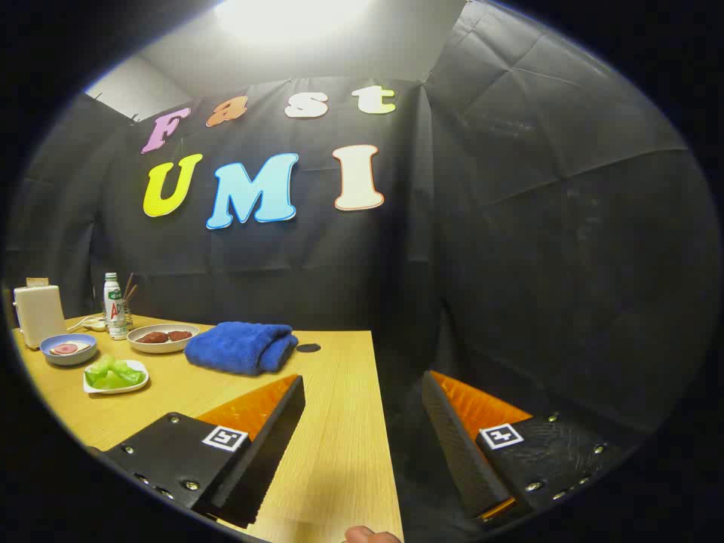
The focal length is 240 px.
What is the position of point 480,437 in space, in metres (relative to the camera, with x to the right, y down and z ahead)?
(0.040, 0.065, 0.056)

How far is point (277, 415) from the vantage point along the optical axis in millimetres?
79

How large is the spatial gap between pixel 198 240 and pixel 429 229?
0.728 m

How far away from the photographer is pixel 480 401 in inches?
3.38

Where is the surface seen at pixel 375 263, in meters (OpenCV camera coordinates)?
(0.037, -0.026, 0.688)

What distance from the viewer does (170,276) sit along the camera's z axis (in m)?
0.640

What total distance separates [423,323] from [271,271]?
1.592ft

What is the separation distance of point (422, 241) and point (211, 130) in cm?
94.3

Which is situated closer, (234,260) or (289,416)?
(289,416)

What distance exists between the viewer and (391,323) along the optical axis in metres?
0.709

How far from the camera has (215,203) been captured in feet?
2.146

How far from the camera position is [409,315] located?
0.710m

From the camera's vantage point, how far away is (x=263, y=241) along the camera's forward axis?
666 mm

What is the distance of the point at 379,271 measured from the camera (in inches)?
27.31

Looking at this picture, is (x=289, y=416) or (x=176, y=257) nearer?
(x=289, y=416)

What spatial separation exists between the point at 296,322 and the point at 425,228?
48.9cm

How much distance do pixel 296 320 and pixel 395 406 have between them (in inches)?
18.85

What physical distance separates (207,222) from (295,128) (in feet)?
1.506

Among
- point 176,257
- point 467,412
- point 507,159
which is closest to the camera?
point 467,412

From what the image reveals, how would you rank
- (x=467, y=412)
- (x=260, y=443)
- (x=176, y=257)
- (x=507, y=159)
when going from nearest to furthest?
(x=260, y=443) < (x=467, y=412) < (x=507, y=159) < (x=176, y=257)

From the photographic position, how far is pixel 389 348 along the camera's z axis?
2.322ft

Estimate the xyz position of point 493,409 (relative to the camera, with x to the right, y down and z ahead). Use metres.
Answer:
(0.057, 0.068, 0.076)
